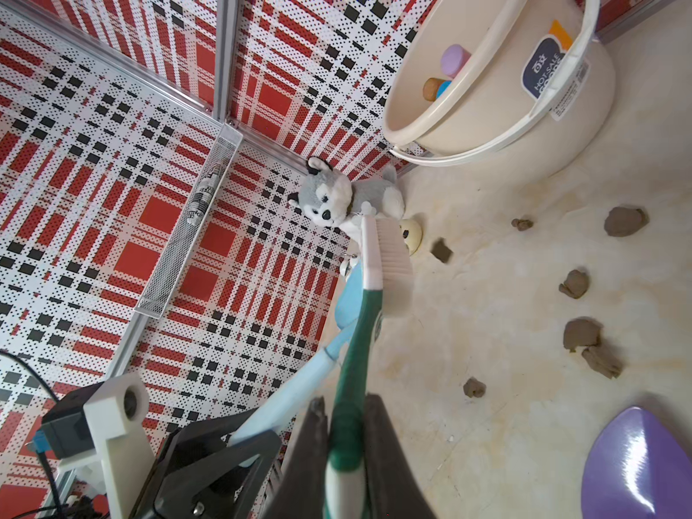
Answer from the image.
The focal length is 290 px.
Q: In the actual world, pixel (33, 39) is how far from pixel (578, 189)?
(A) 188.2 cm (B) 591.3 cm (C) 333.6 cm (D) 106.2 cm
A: D
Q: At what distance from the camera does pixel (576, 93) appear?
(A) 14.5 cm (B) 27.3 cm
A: B
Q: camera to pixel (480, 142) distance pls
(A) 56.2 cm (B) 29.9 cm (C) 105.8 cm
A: B
